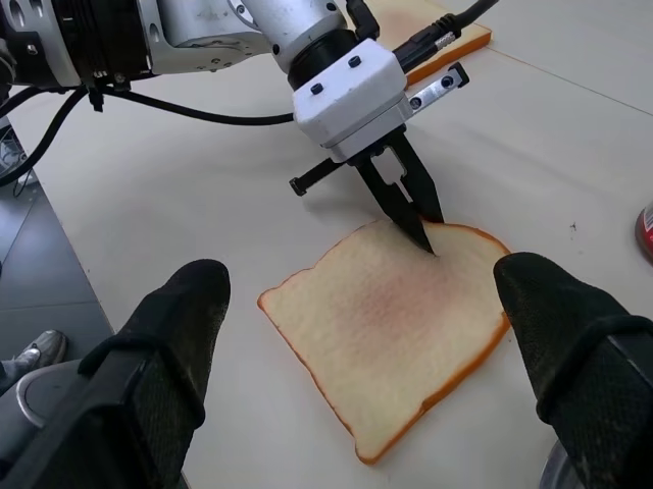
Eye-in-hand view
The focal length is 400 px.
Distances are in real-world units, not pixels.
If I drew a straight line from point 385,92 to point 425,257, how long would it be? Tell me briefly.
The Euclidean distance from point 385,92 to point 425,257 measures 10.7 centimeters.
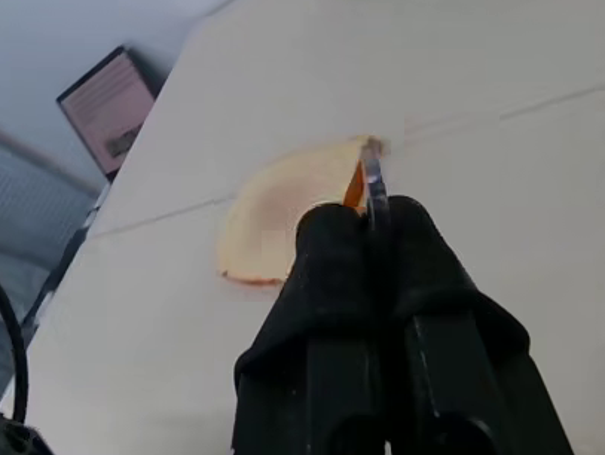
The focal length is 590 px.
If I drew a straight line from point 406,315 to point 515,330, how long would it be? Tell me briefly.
The Euclidean distance from point 406,315 to point 515,330 measures 1.3 centimeters.
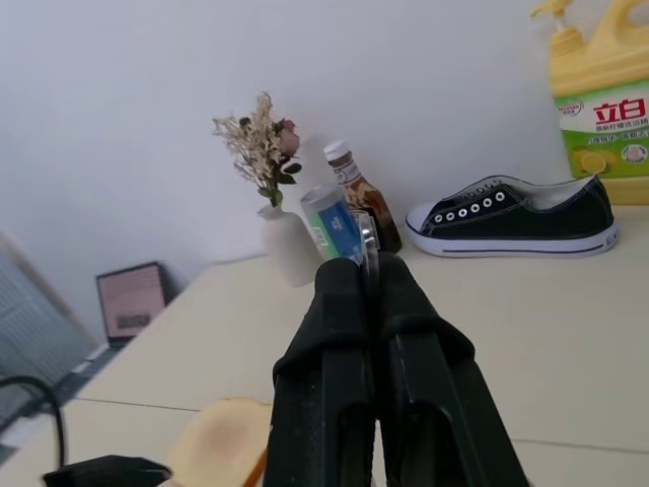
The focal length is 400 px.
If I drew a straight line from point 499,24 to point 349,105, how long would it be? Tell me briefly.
The Euclidean distance from point 499,24 to point 349,105 measures 23.1 centimeters.
